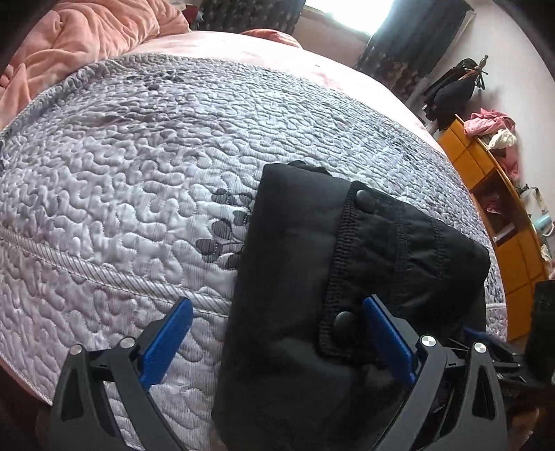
greater camera distance (the grey quilt @ <121, 173>, the surface at <416, 278>) - the grey quilt @ <121, 173>
the surface at <287, 57> z-depth - 63.0 cm
the surface at <232, 274> depth (from camera) - 18.4 cm
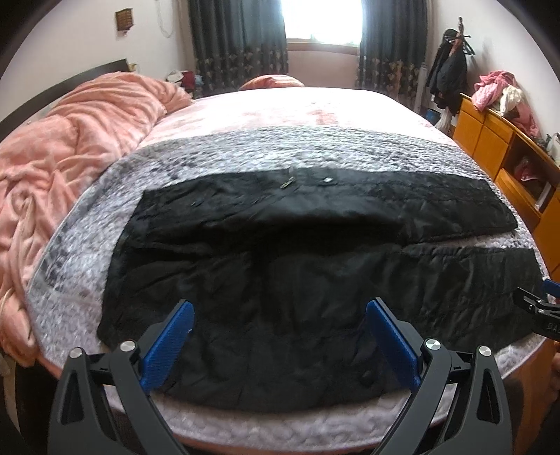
greater camera distance (the surface at <218, 60>, the surface at <354, 383>) - the surface at <218, 60>
the surface at <370, 138> z-depth - 57.2 cm
the surface at <335, 297> depth (from camera) - 25.2 cm
